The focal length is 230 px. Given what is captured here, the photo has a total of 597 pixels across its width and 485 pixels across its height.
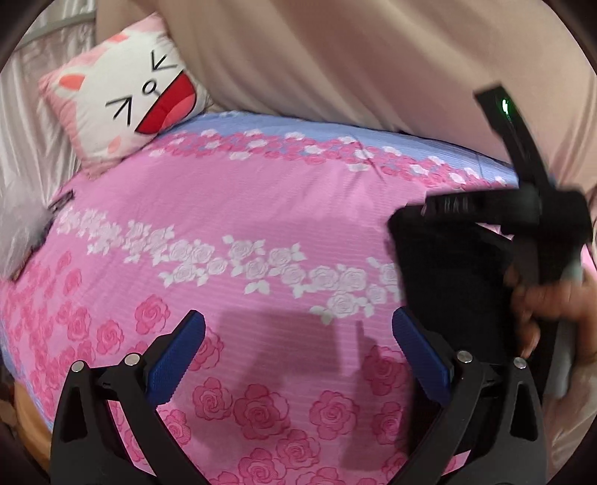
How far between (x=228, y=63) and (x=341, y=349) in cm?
60.0

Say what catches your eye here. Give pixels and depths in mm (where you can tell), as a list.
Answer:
- pants [448, 283]
- pink rose bedsheet [231, 208]: 278 mm
- beige curtain [354, 56]: 326 mm
- cat pillow [131, 93]: 326 mm

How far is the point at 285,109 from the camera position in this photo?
0.499m

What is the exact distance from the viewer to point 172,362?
0.242ft

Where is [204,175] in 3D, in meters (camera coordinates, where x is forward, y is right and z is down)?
(0.334, -0.147, -0.107)

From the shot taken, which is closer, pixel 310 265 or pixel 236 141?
pixel 310 265

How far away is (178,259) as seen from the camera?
8.63 inches

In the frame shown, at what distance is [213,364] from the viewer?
0.151 metres

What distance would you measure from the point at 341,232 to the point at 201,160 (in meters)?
0.286

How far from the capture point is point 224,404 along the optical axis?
0.130 meters

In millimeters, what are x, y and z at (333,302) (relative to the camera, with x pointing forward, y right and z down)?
(194, 31, 52)

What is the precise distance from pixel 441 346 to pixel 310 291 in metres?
0.137

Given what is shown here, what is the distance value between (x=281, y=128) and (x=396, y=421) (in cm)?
53.7

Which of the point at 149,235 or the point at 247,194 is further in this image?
the point at 247,194

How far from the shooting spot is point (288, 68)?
0.395 m

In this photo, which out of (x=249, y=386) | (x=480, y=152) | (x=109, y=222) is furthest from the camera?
(x=480, y=152)

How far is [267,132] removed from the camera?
45.6 centimetres

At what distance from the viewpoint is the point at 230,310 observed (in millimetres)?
185
